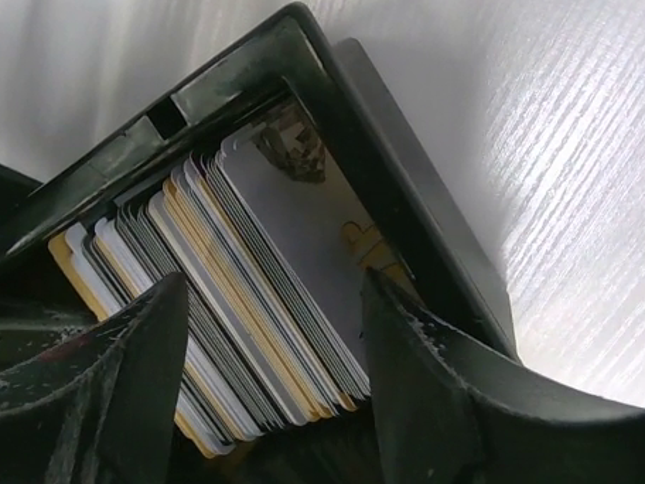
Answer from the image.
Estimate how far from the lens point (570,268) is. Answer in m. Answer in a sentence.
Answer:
Point (570,268) is at a depth of 0.184m.
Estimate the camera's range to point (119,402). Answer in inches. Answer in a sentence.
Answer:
The distance from the camera to point (119,402) is 3.4in.
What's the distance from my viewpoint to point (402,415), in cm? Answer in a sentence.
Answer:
The estimated depth of point (402,415) from the camera is 10.5cm.
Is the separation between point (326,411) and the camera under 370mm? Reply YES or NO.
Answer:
YES
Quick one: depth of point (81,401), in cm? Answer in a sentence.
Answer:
In this image, the depth of point (81,401) is roughly 7.0cm.
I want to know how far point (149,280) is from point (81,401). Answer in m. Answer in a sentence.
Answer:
Point (81,401) lies at a distance from point (149,280) of about 0.090m.
